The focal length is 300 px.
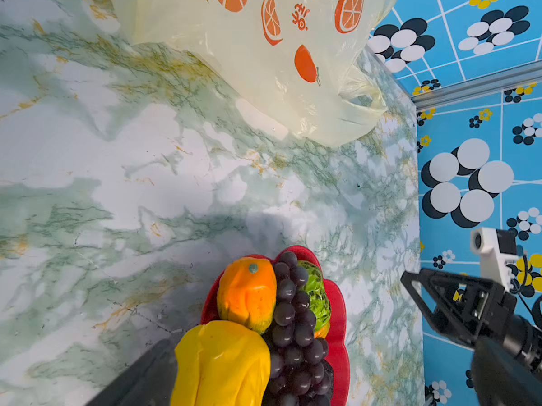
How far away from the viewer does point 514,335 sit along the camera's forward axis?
0.30m

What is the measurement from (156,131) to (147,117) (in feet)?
0.04

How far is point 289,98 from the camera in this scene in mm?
354

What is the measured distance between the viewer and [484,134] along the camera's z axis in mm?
697

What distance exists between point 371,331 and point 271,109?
411 millimetres

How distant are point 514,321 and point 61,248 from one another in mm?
428

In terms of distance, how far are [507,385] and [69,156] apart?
277 mm

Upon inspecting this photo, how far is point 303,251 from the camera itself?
0.34 metres

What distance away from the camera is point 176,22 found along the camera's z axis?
0.22 metres

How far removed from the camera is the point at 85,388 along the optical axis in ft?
0.82

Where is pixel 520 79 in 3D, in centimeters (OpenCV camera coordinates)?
(60.6, -28.2, 63.3)

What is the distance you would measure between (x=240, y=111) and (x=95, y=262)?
0.20 metres

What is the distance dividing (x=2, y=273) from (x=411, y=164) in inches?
29.23

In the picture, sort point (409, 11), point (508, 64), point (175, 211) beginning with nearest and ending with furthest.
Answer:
point (175, 211)
point (409, 11)
point (508, 64)

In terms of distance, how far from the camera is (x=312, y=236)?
43.4cm

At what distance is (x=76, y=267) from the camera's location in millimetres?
246

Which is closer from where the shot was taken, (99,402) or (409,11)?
(99,402)

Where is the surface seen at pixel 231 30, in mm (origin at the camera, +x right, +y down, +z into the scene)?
(-30, -129, 241)

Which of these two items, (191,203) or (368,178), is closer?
(191,203)

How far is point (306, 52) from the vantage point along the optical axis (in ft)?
1.20

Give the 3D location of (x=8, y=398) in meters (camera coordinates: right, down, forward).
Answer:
(-0.154, 0.109, 0.223)

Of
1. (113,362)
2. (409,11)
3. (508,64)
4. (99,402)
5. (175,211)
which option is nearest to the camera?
(99,402)

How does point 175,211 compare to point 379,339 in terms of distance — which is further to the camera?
point 379,339
